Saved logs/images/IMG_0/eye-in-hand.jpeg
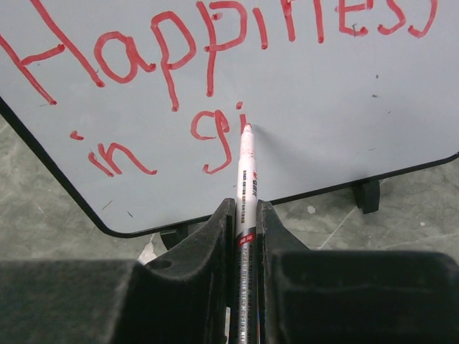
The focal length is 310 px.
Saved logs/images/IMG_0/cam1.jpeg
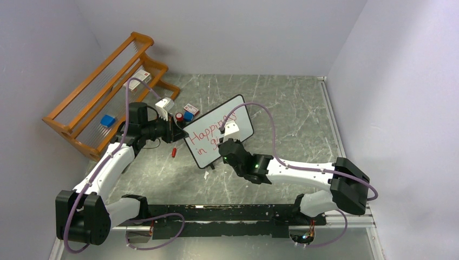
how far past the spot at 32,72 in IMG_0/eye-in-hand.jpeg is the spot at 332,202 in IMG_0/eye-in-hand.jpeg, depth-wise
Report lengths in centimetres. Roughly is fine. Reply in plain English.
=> The distance from the camera to the spot at 332,202 in IMG_0/eye-in-hand.jpeg exceeds that to the spot at 32,72 in IMG_0/eye-in-hand.jpeg by 10 centimeters.
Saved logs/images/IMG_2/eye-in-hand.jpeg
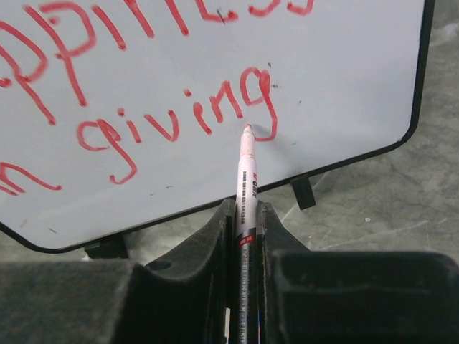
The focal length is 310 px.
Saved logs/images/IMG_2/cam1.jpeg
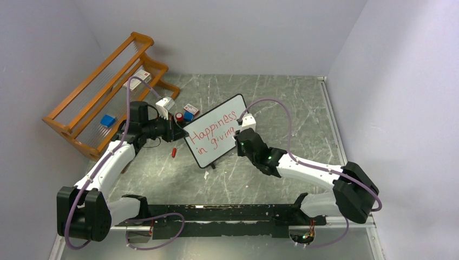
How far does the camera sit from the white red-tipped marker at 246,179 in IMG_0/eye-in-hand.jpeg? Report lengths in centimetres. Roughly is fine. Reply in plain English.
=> As far as I can tell, the white red-tipped marker at 246,179 in IMG_0/eye-in-hand.jpeg is 15 centimeters from the camera.
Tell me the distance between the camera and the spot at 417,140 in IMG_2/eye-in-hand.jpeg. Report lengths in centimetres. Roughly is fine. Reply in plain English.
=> The spot at 417,140 in IMG_2/eye-in-hand.jpeg sits 24 centimeters from the camera.
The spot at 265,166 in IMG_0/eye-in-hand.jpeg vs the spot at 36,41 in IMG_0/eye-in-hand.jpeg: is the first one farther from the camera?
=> Yep
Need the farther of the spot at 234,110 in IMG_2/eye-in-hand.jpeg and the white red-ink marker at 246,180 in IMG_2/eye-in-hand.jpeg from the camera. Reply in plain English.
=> Of the spot at 234,110 in IMG_2/eye-in-hand.jpeg and the white red-ink marker at 246,180 in IMG_2/eye-in-hand.jpeg, the one farther from the camera is the spot at 234,110 in IMG_2/eye-in-hand.jpeg.
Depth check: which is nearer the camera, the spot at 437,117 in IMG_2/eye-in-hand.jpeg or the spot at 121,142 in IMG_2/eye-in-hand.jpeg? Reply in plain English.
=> Of the spot at 437,117 in IMG_2/eye-in-hand.jpeg and the spot at 121,142 in IMG_2/eye-in-hand.jpeg, the one in front from the camera's view is the spot at 121,142 in IMG_2/eye-in-hand.jpeg.
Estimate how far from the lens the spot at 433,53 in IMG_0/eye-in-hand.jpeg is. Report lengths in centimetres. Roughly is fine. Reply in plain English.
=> The z-distance from the camera to the spot at 433,53 in IMG_0/eye-in-hand.jpeg is 17 centimeters.
